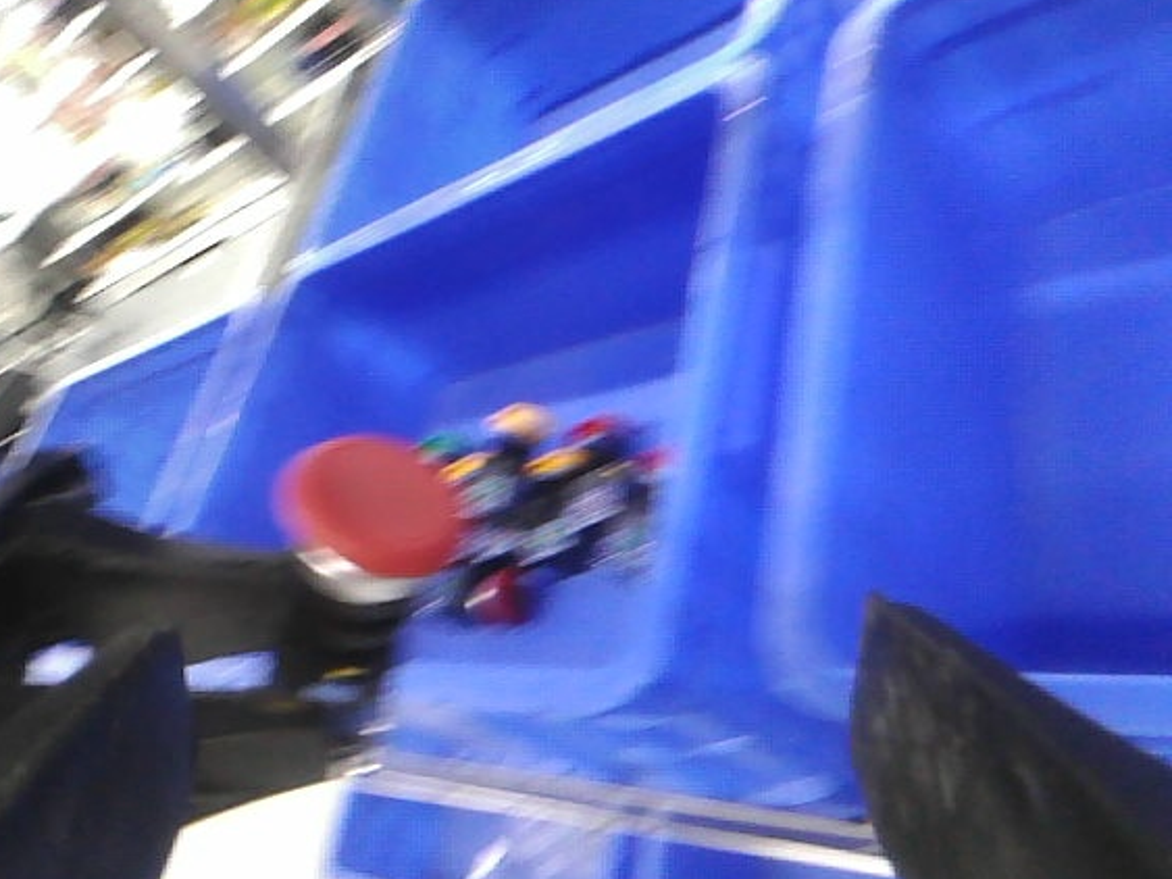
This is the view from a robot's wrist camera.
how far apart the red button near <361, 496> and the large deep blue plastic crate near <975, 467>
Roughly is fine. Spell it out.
thirty-one centimetres

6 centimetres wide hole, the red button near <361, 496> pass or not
yes

